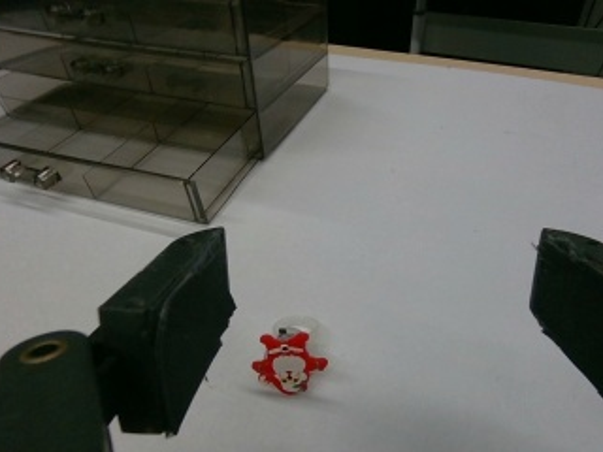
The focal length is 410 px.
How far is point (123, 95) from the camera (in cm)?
35.1
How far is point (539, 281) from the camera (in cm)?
9.3
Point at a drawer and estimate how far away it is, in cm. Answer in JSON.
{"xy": [208, 80], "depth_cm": 25.6}
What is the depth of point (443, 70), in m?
0.414
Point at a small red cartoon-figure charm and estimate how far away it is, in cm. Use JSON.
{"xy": [285, 370], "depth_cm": 15.2}
